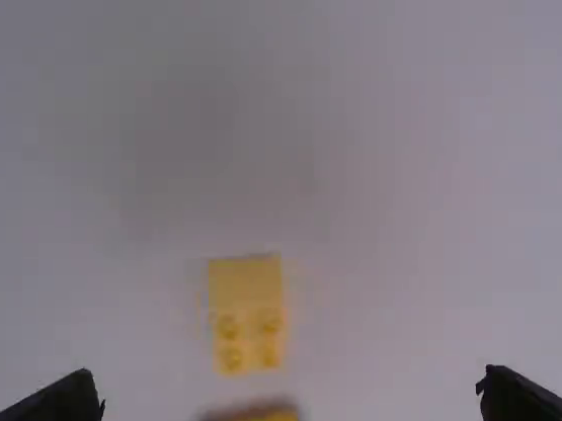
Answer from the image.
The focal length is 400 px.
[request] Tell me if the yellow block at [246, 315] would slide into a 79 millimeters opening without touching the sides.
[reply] Yes
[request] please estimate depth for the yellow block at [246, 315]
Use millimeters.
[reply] 167 millimeters
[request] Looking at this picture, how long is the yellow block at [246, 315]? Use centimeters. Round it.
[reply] 5 centimeters
